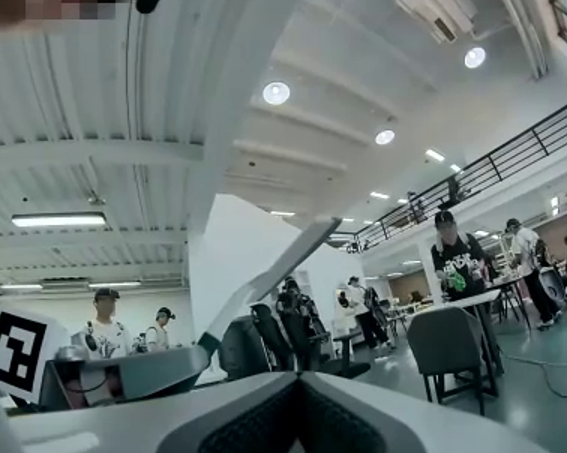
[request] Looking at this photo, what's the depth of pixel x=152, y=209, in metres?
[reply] Approx. 2.826 m.
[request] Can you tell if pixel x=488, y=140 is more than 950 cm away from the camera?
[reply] No.
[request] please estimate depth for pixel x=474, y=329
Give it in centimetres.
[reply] Approx. 91.5 cm.
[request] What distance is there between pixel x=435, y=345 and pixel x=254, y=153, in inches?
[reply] Approx. 253.1 in.
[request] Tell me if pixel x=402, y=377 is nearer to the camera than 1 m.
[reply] No.
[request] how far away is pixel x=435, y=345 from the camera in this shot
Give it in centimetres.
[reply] Approx. 100.9 cm.
